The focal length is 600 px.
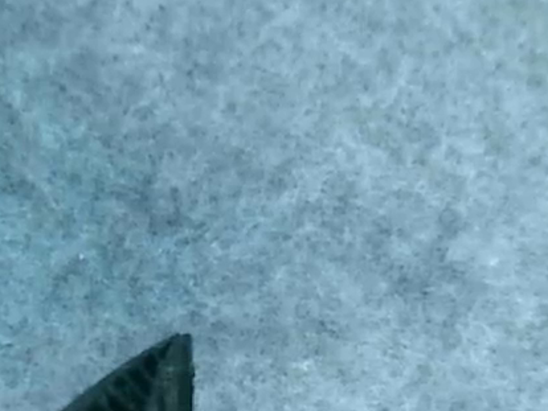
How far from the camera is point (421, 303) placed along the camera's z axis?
133mm

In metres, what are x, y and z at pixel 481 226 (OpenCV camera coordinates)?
(0.045, 0.005, 0.134)

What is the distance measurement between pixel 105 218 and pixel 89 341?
27mm

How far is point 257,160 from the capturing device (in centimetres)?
12.8

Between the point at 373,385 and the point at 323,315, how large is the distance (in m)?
0.02

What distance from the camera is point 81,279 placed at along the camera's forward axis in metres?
0.12

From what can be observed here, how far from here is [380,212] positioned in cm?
13.1

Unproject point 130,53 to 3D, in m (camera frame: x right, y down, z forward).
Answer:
(-0.030, -0.031, 0.125)

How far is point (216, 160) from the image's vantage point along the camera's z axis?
0.13m

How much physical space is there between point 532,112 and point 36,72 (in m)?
0.10

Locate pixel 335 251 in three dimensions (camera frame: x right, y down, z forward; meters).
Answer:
(0.013, 0.010, 0.130)

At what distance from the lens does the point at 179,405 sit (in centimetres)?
10.6

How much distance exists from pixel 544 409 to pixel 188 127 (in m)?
0.10

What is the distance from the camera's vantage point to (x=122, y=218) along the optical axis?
0.12 meters

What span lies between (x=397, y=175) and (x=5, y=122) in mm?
83

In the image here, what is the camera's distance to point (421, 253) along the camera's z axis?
13.3 centimetres

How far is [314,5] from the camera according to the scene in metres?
0.13

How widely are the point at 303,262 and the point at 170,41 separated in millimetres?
54
